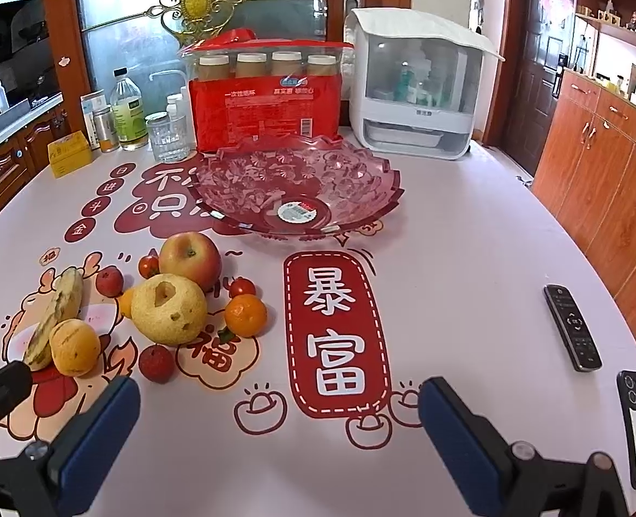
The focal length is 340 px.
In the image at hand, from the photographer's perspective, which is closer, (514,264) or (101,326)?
(101,326)

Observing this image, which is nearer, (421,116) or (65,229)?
(65,229)

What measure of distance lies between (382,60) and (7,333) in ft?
2.410

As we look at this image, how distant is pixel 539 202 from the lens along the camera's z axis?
57.9 cm

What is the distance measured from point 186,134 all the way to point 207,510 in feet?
2.082

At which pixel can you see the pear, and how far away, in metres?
(168, 309), 0.263 metres

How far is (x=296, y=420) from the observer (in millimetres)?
252

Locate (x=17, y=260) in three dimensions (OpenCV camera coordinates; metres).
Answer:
(-0.471, -0.008, 0.368)

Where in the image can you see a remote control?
[572, 335]

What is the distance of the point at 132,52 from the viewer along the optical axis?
61.3cm

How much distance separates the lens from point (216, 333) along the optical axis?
1.023ft

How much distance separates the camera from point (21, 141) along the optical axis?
1120 millimetres

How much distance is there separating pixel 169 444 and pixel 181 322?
10.6cm

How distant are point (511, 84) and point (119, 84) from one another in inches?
126.83

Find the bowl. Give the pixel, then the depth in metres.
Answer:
(297,190), 0.517 metres

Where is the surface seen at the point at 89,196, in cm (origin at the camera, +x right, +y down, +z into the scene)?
(-41.5, -12.3, 50.4)

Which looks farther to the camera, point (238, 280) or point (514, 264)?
point (514, 264)

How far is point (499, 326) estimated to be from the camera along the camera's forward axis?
34.0 cm

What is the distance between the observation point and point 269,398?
0.870 ft

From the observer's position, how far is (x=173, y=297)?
0.271 metres
